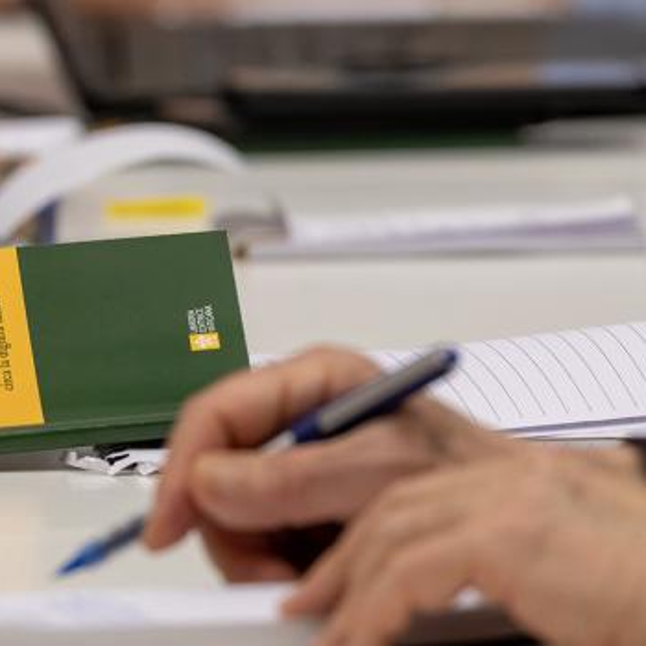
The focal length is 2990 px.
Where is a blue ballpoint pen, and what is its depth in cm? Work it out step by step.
Location: (305, 430)
Endpoints: (58, 571), (456, 353)
Size in the image = √((456 − 58)² + (571 − 353)²) = 454 px
Actual size ≈ 13.5 cm
Depth = focal length × actual size ÷ size in the image = 2990 × 13.5 ÷ 454 = 88.9 cm
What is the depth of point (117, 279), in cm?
111.4
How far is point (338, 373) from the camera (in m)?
0.920
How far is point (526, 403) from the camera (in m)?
1.120
